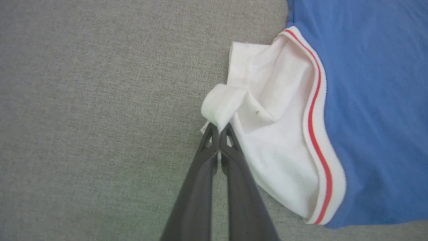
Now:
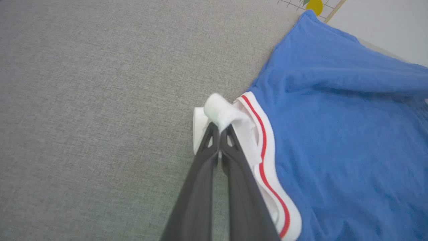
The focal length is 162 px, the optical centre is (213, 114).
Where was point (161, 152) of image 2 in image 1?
[199, 95]
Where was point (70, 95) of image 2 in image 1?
[92, 40]
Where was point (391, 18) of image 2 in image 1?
out of view
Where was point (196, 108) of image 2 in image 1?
[232, 46]
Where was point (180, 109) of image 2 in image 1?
[213, 49]
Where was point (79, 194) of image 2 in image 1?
[120, 141]
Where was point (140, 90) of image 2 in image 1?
[167, 31]
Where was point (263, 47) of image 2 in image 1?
out of view
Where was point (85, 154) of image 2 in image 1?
[119, 101]
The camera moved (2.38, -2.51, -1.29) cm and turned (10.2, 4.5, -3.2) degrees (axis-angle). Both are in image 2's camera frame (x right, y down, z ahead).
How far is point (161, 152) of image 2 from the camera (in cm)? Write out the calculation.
Match in image 1: (199, 95)
Lens distortion: small
With the camera's turn undone = (199, 95) rotated by (-10.2, -4.5, 3.2) degrees = (186, 123)
Parallax in y = 123 - 152 = -29 px
Pixels from centre = 123 - 114 = 9 px
Depth = (focal length × move down - pixels from centre × move ahead) / parallax = (162 × (-2.51) - 9 × (-1.29)) / (-29) = (-406.62 - (-11.61)) / (-29) = -395.01 / (-29) = 13.6 cm
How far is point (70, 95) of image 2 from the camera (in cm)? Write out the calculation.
Match in image 1: (92, 40)
Lens distortion: too large to triangulate
Depth by eye ≈ 14.2 cm
